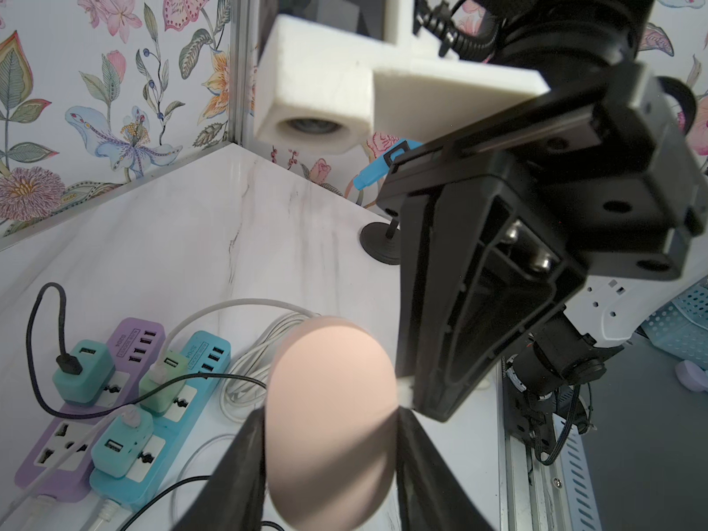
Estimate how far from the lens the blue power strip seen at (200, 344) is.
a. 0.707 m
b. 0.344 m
b. 0.344 m
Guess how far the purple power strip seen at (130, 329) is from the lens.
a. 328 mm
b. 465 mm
a. 328 mm
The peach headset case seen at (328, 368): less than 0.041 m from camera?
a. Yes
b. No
b. No
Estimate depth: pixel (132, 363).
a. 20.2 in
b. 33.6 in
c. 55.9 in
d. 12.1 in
d. 12.1 in
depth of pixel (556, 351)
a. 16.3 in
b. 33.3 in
a. 16.3 in
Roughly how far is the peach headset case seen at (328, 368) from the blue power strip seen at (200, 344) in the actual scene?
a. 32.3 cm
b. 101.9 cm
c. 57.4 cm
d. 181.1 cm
a. 32.3 cm
